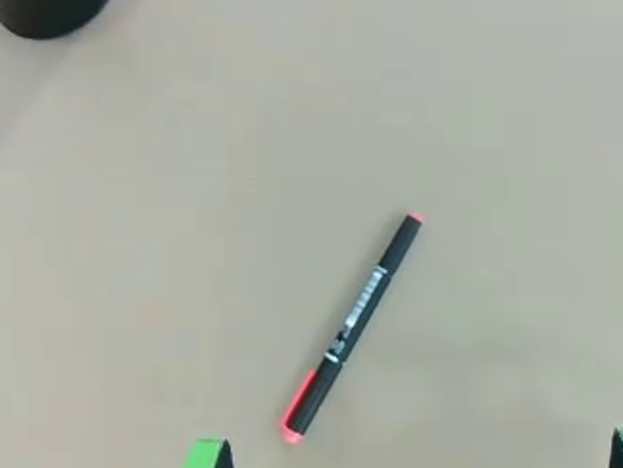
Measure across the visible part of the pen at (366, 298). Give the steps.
Physical size ~ 13.5 cm
Edge pixels: (286, 439), (415, 214)
Size in the image = sqrt((415 - 286)**2 + (439 - 214)**2) = 259 px
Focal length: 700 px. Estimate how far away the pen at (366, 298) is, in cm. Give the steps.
Depth = focal length * physical size / size in the image = 700 * 13.5 / 259 = 36.5 cm
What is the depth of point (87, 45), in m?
0.35
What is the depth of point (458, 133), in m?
0.38
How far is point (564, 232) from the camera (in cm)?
39.0
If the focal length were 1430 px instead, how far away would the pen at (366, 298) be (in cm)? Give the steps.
Depth = focal length * physical size / size in the image = 1430 * 13.5 / 259 = 74.5 cm
